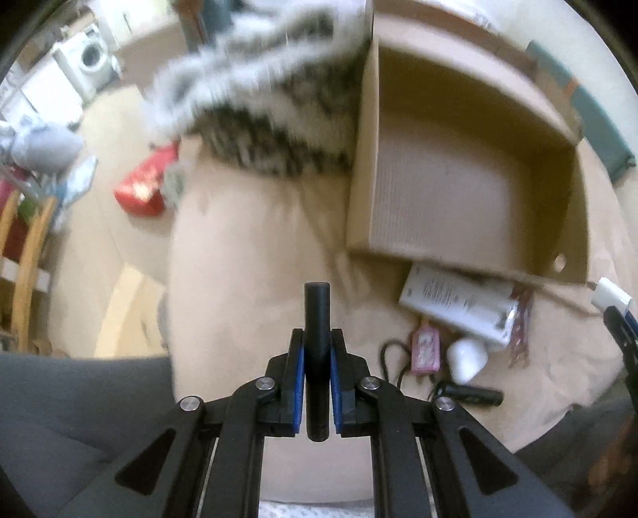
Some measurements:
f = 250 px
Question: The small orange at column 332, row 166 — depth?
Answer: No small orange in view.

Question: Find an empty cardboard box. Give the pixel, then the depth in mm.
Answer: column 458, row 187, 239 millimeters

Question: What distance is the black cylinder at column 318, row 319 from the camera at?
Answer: 100 millimeters.

